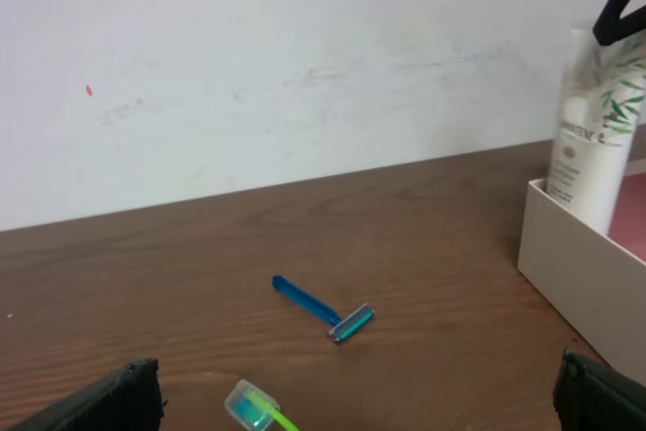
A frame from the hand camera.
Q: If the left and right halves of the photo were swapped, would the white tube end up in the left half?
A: yes
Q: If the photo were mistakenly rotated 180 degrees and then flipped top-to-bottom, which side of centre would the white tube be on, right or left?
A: left
